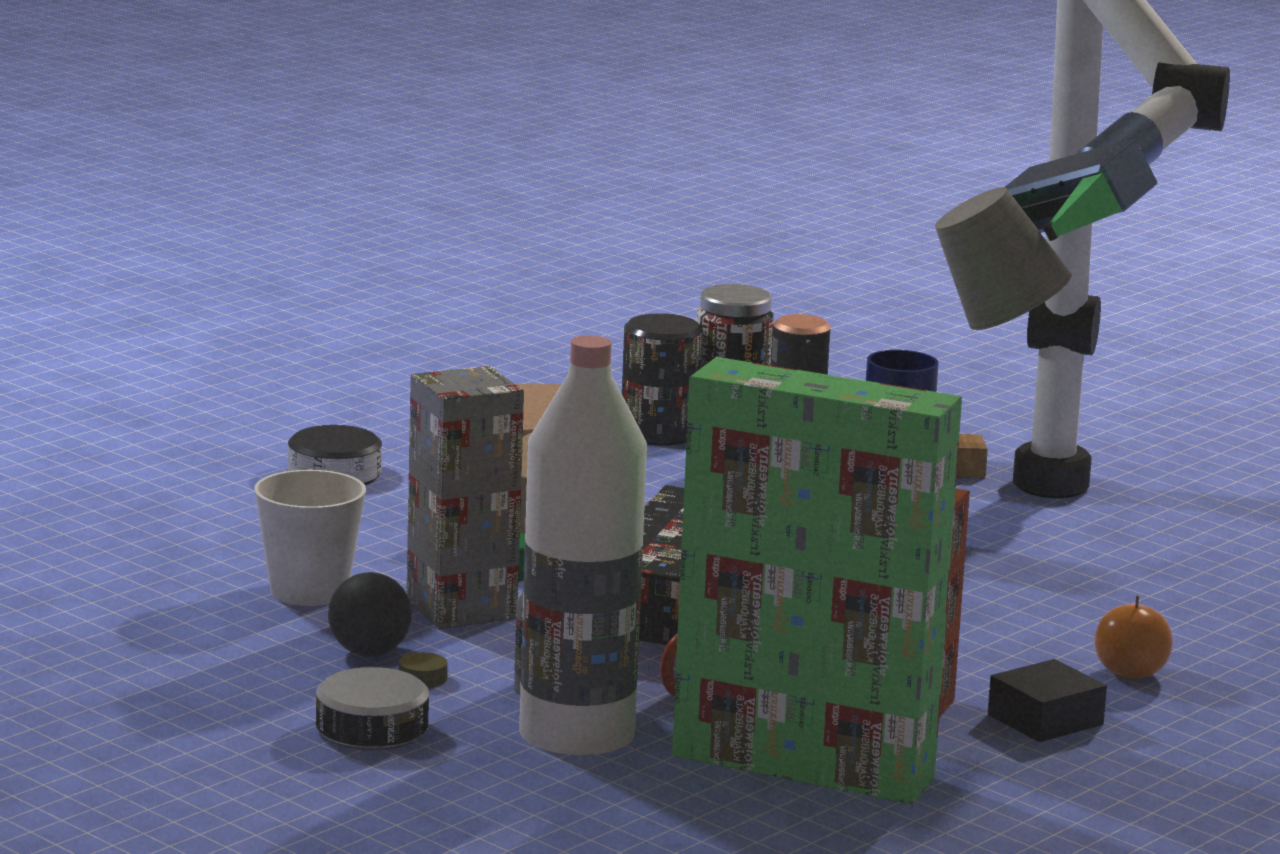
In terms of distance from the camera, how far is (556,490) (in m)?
2.577

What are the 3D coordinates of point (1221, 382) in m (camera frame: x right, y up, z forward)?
(0.589, 0.045, 3.568)

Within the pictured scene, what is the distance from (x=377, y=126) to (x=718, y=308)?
3.975ft

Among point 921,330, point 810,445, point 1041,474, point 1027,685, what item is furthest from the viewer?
point 921,330

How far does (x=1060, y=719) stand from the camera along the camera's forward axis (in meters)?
2.701

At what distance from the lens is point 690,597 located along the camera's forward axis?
8.524ft

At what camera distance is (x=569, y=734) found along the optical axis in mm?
2634

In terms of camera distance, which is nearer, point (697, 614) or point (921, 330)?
point (697, 614)

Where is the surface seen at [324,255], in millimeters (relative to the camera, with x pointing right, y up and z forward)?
(-347, 189, 3876)

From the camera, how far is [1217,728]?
2733 millimetres

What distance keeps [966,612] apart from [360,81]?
1.932 meters

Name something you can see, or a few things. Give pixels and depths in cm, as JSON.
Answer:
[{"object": "ball", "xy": [370, 614], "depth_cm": 276.6}, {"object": "cup", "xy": [309, 532], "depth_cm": 286.8}]

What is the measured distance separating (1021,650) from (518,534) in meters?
0.420

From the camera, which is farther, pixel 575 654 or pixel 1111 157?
pixel 1111 157

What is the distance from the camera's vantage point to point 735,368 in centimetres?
256.8

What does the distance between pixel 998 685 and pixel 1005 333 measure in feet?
3.362

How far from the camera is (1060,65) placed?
3.063m

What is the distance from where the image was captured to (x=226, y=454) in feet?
10.646
